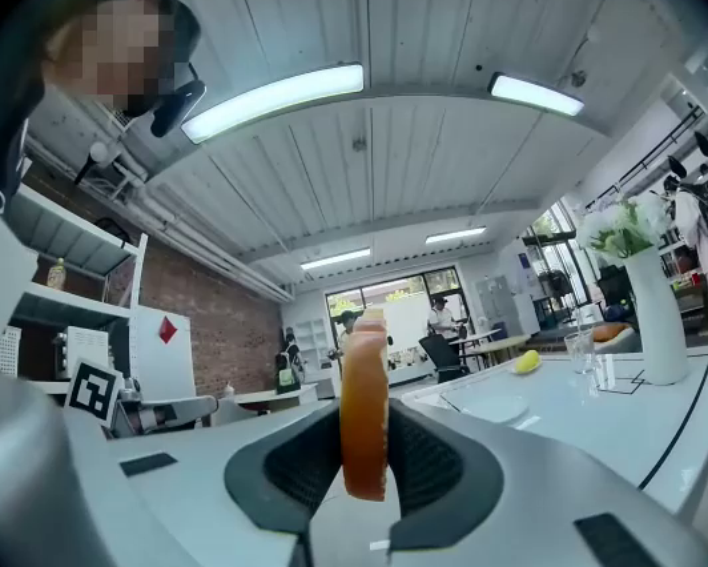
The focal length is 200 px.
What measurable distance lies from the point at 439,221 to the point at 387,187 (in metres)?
1.201

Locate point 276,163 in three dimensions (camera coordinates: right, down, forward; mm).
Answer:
(-808, -1250, 1873)

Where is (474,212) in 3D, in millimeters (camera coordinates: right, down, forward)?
(2076, -1282, 3089)

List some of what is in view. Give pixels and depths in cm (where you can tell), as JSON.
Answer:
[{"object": "bread", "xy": [363, 411]}, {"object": "plate", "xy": [483, 409], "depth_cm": 37.5}, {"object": "white vase", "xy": [654, 318]}, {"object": "yellow fruit", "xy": [527, 362], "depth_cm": 50.4}]

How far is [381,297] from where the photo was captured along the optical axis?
15.627 feet

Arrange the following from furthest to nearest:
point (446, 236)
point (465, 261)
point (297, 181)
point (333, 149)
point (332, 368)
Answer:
point (465, 261) > point (332, 368) > point (446, 236) > point (297, 181) > point (333, 149)

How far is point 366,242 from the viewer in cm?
381.9

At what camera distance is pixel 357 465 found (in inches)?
3.13

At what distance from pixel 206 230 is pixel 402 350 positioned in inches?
176.22

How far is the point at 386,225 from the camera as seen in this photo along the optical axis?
3.142 m

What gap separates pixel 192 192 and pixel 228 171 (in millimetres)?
532

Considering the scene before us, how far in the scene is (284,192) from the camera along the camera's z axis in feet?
7.485

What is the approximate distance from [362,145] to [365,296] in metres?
3.413

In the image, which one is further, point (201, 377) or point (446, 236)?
point (446, 236)

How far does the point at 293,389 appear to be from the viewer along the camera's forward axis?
5.978 ft

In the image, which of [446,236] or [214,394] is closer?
[214,394]

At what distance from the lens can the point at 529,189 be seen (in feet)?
8.924

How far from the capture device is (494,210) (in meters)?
3.070
